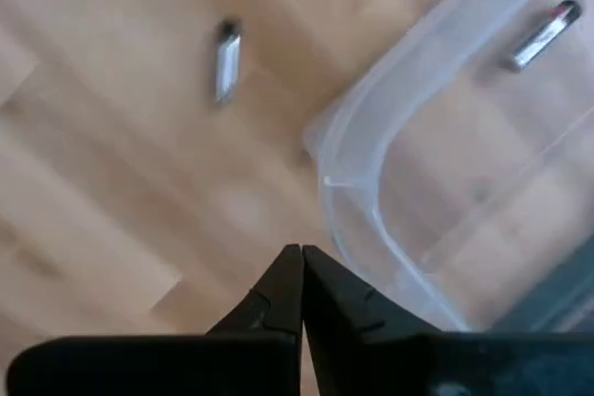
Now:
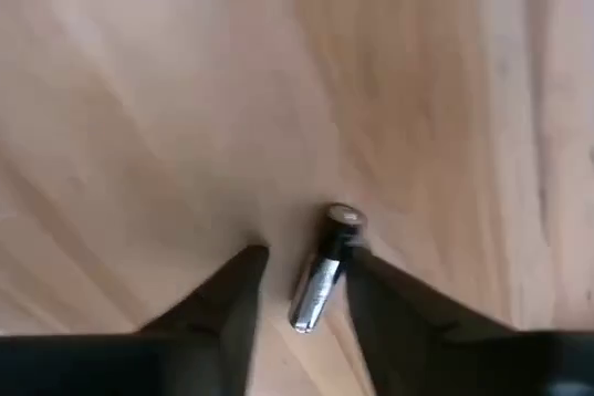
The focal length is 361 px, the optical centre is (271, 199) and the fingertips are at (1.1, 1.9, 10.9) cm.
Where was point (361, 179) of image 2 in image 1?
[216, 8]
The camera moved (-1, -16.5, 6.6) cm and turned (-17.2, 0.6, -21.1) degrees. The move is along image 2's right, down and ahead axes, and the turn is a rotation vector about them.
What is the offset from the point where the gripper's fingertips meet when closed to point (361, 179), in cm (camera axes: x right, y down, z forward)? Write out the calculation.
In image 1: (216, 8)
Lens distortion: small
Corrected for the turn = (216, 8) rotated by (17.2, -0.6, 21.1) degrees = (312, -172)
Disparity in y = -172 - 179 = -351 px
Pixels from centre = -172 - 199 = -371 px
Depth = (focal length * move down - pixels from centre * move ahead) / disparity = (361 * (-16.5) - (-371) * 6.6) / (-351) = (-5956.5 - (-2448.6)) / (-351) = -3507.9 / (-351) = 10.0 cm
Right of the camera = (x - centre x) * depth / focal length = (361 - 271) * 10.0 / 361 = 2.5 cm
Down from the camera = (y - centre y) * depth / focal length = (179 - 199) * 10.0 / 361 = -0.6 cm
Offset = (right, down, depth) - fingertips = (2.5, -0.6, 10.0) - (1.1, 1.9, 10.9) = (1.4, -2.5, -0.9) cm
Between the fingers? no
